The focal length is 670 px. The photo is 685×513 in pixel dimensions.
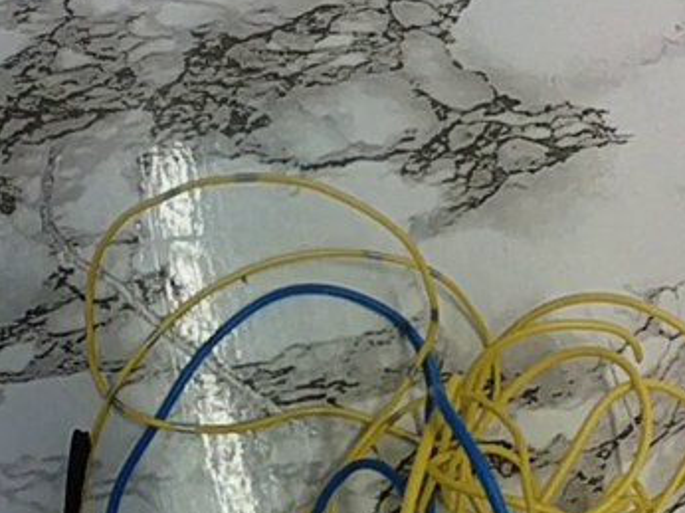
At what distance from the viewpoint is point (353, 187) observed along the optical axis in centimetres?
14.3

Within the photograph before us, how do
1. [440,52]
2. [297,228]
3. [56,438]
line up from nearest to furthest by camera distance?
[56,438] → [297,228] → [440,52]

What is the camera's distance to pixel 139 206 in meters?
0.13

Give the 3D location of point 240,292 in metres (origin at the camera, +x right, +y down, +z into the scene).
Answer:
(-0.020, 0.007, 0.132)

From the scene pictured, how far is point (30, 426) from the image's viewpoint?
0.11m

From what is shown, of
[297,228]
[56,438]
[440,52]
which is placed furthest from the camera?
[440,52]

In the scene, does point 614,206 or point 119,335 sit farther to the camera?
point 614,206

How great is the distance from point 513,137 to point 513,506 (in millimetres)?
87

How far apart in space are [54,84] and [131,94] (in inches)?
0.66

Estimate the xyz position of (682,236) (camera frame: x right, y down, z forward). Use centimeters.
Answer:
(9.5, -0.7, 17.1)

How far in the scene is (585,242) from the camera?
159 mm

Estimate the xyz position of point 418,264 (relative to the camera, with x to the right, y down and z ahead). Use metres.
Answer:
(0.016, 0.002, 0.144)

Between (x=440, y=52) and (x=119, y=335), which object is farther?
(x=440, y=52)

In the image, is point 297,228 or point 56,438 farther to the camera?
point 297,228

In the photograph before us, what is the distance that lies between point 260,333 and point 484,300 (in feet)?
0.17

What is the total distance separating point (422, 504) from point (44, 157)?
10.4 cm

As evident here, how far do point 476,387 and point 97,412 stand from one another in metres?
0.08

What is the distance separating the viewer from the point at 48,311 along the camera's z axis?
4.71 inches

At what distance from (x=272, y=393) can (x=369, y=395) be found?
0.02m

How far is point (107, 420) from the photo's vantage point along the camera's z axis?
0.389 feet

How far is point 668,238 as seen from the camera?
169 mm

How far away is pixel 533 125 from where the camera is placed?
0.531 feet

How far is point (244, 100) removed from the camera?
14.0cm
